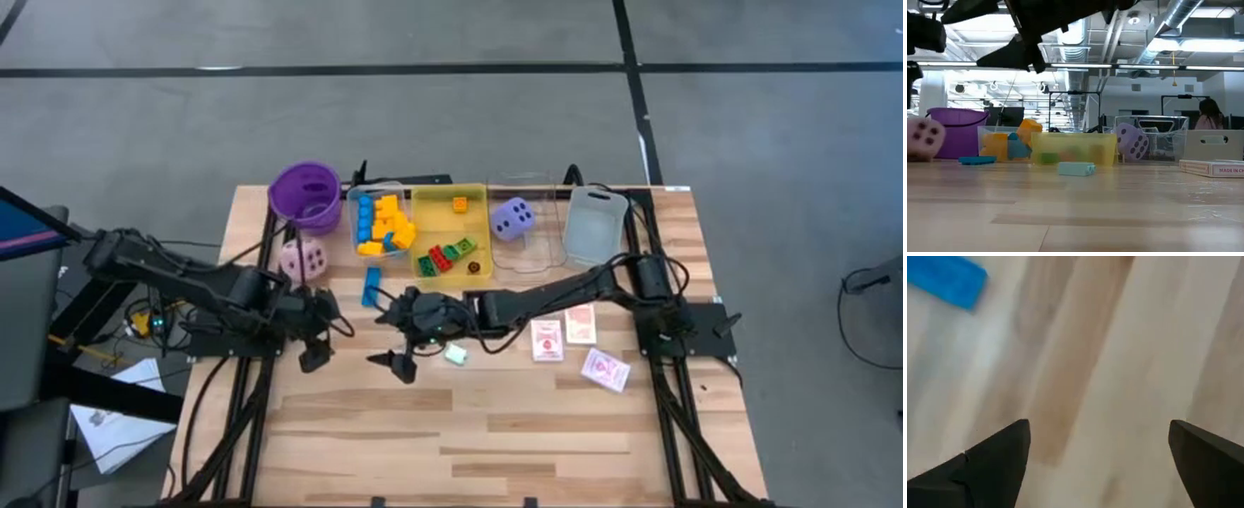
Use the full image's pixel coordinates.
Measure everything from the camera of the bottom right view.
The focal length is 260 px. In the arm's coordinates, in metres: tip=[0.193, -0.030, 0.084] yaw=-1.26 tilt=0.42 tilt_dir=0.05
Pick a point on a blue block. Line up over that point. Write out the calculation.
Blue block: pixel (913, 269)
Where the gripper would land: (1080, 416)
Gap right in the image ≈ -0.118 m
Gap up in the image ≈ 0.105 m
Image right, in the arm's axes = (cos(yaw), sin(yaw)) = (cos(-1.26), sin(-1.26)) = (0.306, -0.952)
Image up, in the arm's axes = (-sin(yaw), cos(yaw)) = (0.952, 0.306)
Move = gap right × image right + gap up × image up = -0.118 × (0.306, -0.952) + 0.105 × (0.952, 0.306) = (0.064, 0.144) m
New position = tip + move = (0.193, -0.030) + (0.064, 0.144) = (0.257, 0.114) m
Length of the move = √(0.064² + 0.144²) = 0.158 m
Already lined up (within 0.02 m)? 0.158 ≥ 0.02, so no
